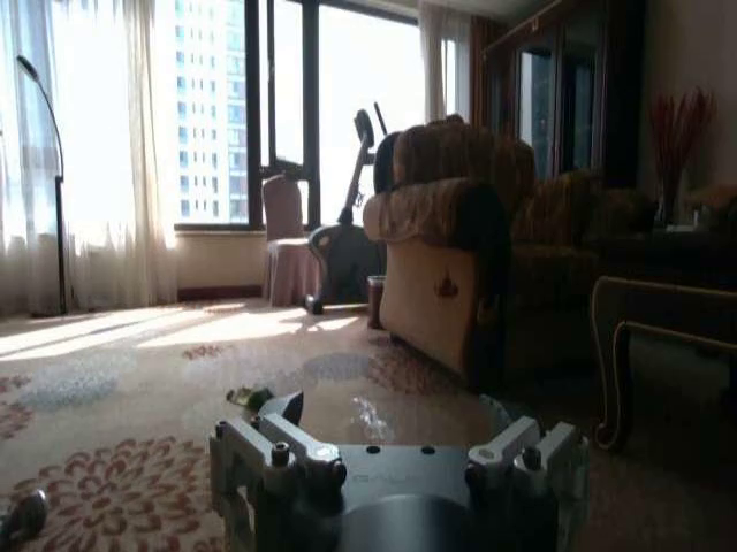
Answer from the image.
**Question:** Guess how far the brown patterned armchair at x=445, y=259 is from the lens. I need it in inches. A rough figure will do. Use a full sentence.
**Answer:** The brown patterned armchair at x=445, y=259 has a depth from the camera of 66 inches.

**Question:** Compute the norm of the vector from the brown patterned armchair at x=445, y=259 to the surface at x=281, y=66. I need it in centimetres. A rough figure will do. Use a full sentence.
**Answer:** The straight-line distance between the brown patterned armchair at x=445, y=259 and the surface at x=281, y=66 is 282 centimetres.

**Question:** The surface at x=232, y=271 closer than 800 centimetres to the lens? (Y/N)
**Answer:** Y

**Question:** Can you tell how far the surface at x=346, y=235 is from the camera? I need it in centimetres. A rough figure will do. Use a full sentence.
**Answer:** Along the camera's viewing axis, the surface at x=346, y=235 is 306 centimetres out.

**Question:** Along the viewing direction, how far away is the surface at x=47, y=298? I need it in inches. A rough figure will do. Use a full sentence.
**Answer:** The range from the camera to the surface at x=47, y=298 is 115 inches.

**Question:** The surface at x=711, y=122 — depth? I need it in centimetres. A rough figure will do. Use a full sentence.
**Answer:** In this image, the depth of the surface at x=711, y=122 is roughly 259 centimetres.

